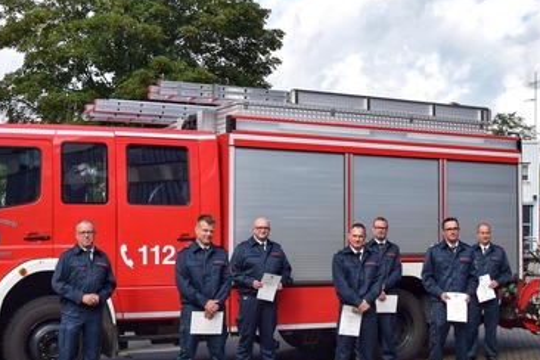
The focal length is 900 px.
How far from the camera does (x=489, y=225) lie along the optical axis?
36.3 feet

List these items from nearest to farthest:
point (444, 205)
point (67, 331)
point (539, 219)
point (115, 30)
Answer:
point (67, 331) → point (444, 205) → point (115, 30) → point (539, 219)

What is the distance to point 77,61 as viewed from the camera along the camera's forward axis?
79.7ft

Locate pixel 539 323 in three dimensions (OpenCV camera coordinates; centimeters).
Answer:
(330, 176, 1094)

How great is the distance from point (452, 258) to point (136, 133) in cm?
342

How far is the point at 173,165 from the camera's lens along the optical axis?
364 inches

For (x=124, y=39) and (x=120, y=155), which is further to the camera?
(x=124, y=39)

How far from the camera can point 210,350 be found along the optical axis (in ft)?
26.9

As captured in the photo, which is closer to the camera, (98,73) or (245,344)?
(245,344)

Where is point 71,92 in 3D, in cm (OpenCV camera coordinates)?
(-532, -235, 2453)

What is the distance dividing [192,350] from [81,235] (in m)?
1.42

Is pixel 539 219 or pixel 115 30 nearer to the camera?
pixel 115 30

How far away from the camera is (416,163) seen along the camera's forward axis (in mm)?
10636

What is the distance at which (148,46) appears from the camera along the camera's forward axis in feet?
78.6

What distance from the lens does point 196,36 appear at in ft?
79.4

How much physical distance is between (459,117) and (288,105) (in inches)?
101

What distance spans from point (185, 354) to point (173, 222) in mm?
1615

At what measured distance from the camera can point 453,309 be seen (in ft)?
29.1

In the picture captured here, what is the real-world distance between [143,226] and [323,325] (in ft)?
7.65

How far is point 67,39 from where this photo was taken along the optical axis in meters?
24.6

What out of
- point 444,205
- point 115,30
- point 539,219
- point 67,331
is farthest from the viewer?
point 539,219

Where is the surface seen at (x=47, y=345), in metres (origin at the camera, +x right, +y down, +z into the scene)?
(-2.11, 1.58, 8.65)

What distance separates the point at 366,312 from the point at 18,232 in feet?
11.1
